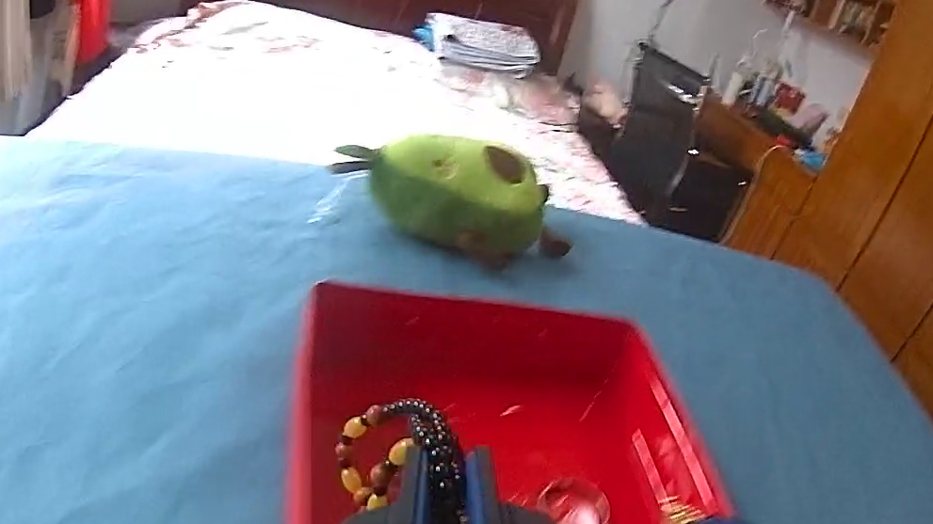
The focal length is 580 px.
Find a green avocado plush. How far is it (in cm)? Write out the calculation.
Pixel: (467, 194)
Edge pixels: (340, 147), (543, 223)
Span in pixels = √((543 - 340)² + (223 - 147)²) = 217 px
Actual span ≈ 20.6 cm
Depth = focal length × actual span / span in pixels = 580 × 20.6 / 217 = 55.1 cm
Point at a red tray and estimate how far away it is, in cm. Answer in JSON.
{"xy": [566, 393], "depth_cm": 45.0}
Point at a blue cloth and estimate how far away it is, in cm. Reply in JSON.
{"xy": [7, 428], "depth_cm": 28.3}
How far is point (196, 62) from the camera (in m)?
1.702
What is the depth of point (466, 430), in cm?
39.4
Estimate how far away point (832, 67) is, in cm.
224.9
